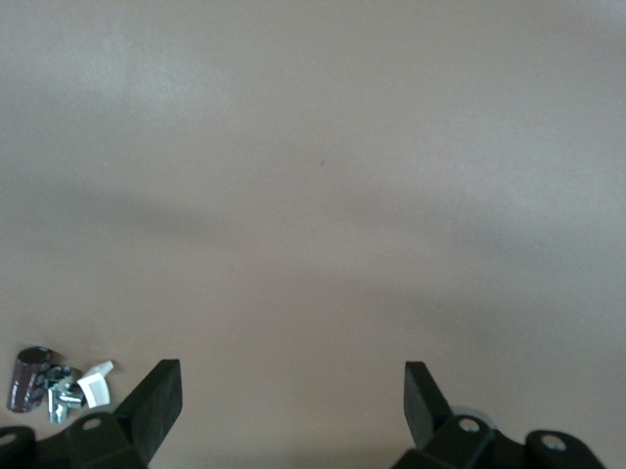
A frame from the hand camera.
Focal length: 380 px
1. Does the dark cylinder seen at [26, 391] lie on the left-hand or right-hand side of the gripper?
left
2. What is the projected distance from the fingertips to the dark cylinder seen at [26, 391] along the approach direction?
20.8 centimetres
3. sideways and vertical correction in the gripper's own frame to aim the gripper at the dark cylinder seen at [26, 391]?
28.4 centimetres to the left / 11.2 centimetres down
